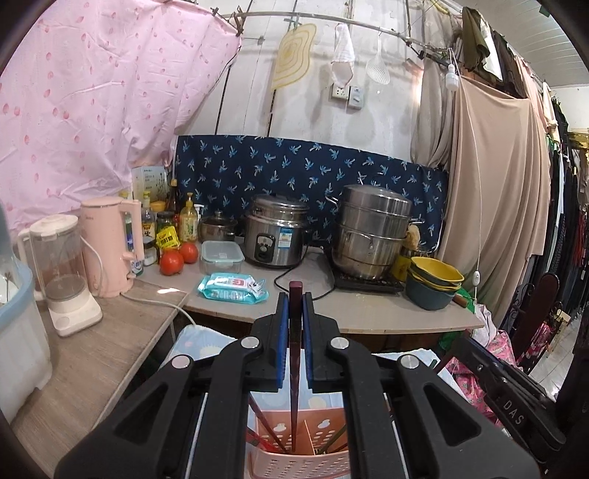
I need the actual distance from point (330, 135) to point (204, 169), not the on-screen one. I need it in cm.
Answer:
roughly 67.2 cm
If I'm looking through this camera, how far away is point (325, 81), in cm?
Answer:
The camera is 100.3 cm from point (325, 81).
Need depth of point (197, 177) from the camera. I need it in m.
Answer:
1.059 m, roughly.
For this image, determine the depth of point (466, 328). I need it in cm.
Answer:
Close to 60.9 cm.
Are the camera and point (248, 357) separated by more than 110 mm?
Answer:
No
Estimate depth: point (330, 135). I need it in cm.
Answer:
I'd say 109.0 cm.
